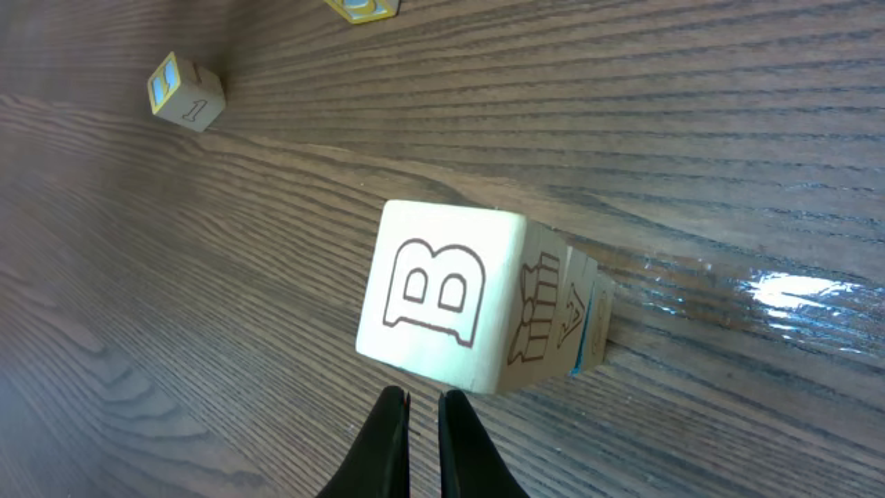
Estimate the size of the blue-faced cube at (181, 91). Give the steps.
Actual size ≈ 4.6 cm
Endpoints: (150, 77), (221, 110)
Size in pixels = √((221 - 150)² + (110 - 77)²) = 78 px
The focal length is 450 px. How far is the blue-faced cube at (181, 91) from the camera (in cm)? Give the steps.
Depth = focal length · actual size / size in pixels = 450 · 4.6 / 78 = 26.5 cm
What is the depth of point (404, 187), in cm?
20.0
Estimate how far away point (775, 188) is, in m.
0.131
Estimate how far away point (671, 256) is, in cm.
14.2
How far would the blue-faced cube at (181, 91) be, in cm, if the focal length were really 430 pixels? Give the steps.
Depth = focal length · actual size / size in pixels = 430 · 4.6 / 78 = 25.4 cm
